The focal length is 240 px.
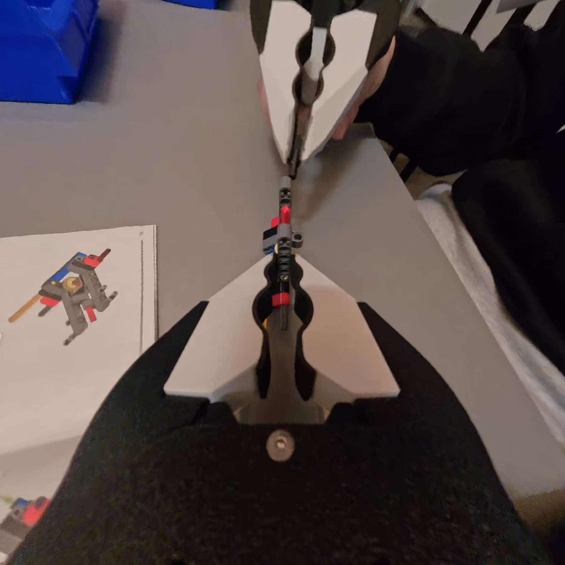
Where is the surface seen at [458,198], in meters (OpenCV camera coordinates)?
(0.227, -0.109, 0.306)

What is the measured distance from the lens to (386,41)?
0.136 metres

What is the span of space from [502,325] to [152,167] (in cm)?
39.1

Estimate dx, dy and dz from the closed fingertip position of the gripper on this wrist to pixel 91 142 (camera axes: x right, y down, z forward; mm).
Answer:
(-174, -113, 63)

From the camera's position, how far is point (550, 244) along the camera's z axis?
21.9 cm

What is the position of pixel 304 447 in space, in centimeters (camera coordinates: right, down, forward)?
(0.5, 3.5, 5.0)

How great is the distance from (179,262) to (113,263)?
4.5 centimetres

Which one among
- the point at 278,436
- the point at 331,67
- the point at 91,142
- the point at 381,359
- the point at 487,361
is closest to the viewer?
the point at 278,436

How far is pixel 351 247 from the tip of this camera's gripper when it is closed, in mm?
83

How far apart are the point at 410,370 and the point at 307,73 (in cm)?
20.9

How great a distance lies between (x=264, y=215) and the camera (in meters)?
0.209

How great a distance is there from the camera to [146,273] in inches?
6.70

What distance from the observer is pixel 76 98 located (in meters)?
0.237

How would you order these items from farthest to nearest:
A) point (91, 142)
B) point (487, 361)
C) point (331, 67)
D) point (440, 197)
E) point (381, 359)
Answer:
point (440, 197), point (91, 142), point (487, 361), point (331, 67), point (381, 359)

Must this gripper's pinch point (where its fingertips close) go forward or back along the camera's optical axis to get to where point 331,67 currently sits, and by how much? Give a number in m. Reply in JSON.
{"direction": "back", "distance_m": 0.021}

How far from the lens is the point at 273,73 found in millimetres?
132

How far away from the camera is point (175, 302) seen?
0.166m

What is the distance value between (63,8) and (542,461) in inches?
20.08

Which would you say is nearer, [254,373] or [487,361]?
[254,373]

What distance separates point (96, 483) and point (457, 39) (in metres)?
0.396

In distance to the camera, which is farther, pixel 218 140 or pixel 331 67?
pixel 218 140

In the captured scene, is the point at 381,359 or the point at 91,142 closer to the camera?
the point at 381,359

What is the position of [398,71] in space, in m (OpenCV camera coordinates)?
(0.114, -0.207, 0.233)

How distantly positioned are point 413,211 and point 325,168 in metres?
0.099

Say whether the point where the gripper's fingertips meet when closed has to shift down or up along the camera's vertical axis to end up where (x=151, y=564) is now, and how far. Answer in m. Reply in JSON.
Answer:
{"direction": "down", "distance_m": 0.058}

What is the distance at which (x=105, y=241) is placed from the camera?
17.6 cm

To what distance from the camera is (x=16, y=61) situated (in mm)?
195
